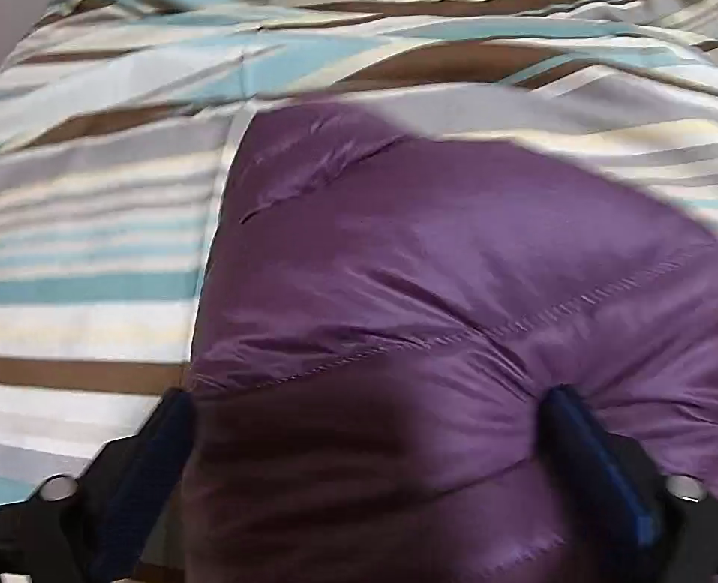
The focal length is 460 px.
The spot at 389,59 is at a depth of 12.4 inches.
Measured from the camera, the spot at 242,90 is 13.5 inches away.
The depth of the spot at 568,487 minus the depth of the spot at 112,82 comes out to -11.3 inches.
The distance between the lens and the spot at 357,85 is 12.0 inches.
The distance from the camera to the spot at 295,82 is 12.9 inches.
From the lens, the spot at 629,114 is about 9.5 inches away.
